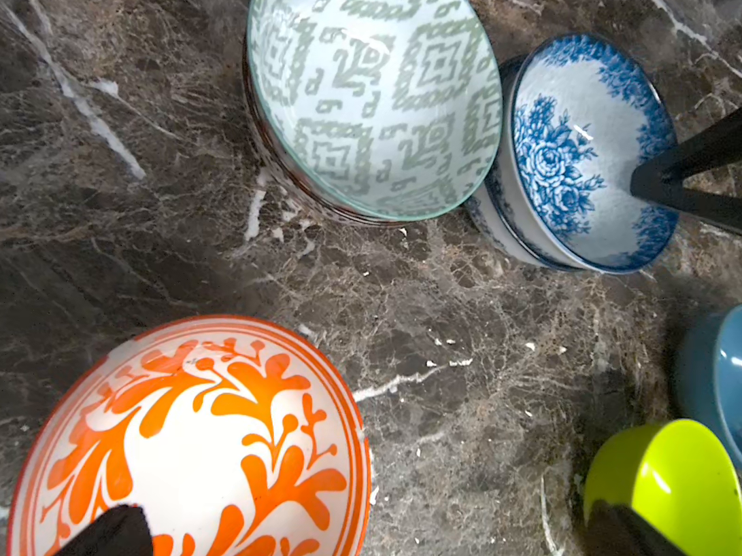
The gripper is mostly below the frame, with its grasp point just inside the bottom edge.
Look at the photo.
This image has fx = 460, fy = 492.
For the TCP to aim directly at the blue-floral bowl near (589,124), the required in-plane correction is 5.2 inches right and 1.4 inches up.
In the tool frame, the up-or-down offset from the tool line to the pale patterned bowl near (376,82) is 2.4 inches up.
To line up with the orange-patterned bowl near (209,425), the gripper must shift left.
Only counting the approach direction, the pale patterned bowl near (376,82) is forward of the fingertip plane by 7.4 inches.
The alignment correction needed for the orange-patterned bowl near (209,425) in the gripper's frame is 2.6 inches left and 2.2 inches down.
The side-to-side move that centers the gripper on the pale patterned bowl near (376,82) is 0.2 inches right.
